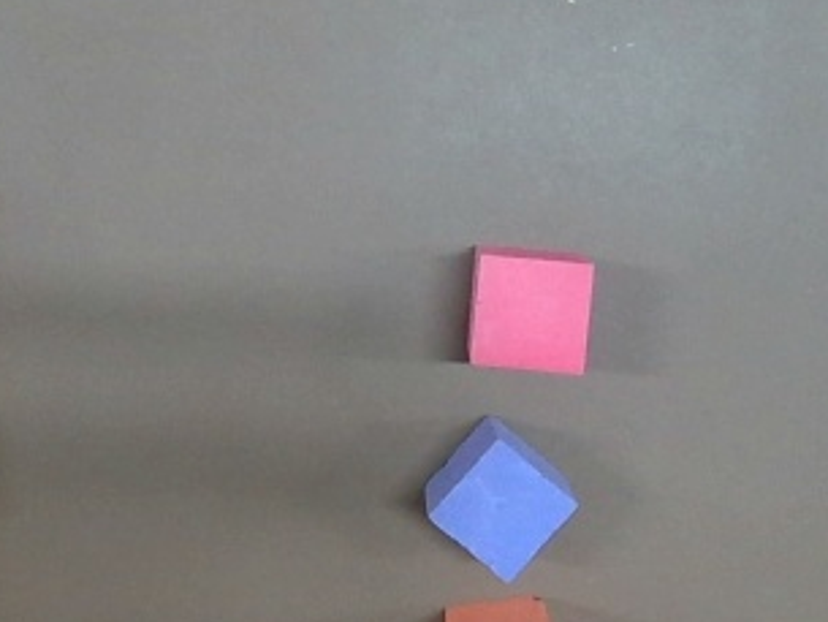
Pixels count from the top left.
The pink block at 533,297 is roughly 60 mm across.
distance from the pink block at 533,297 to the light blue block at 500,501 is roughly 110 mm
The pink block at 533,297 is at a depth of 545 mm.
